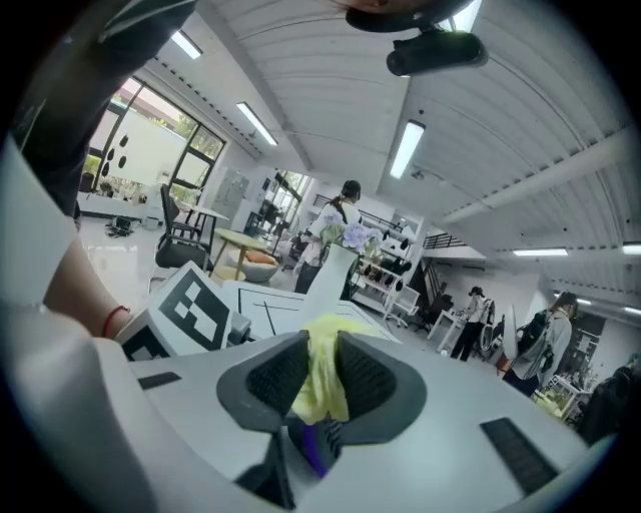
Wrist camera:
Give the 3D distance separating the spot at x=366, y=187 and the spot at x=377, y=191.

Around 299 mm.

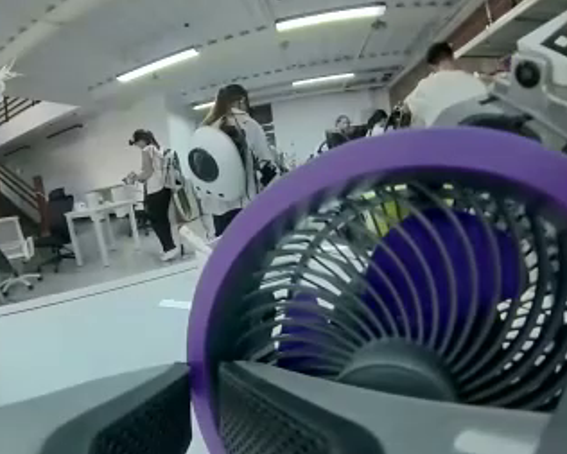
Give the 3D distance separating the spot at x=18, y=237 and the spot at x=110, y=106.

Around 3077 mm.

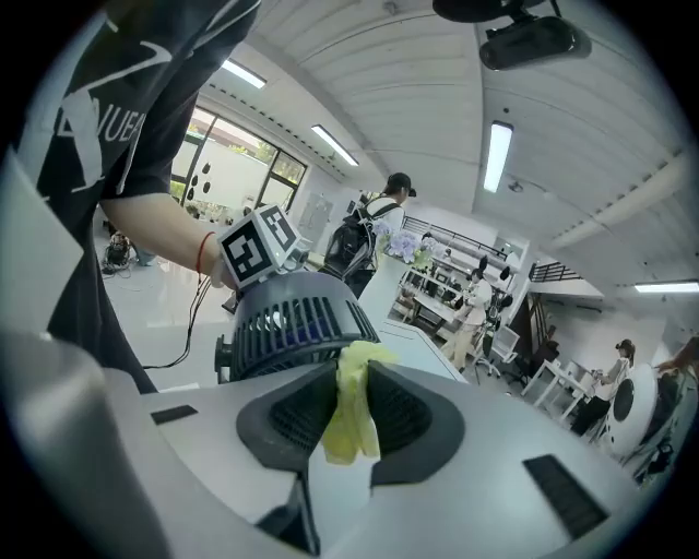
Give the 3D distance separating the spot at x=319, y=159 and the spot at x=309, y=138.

Around 835 mm.

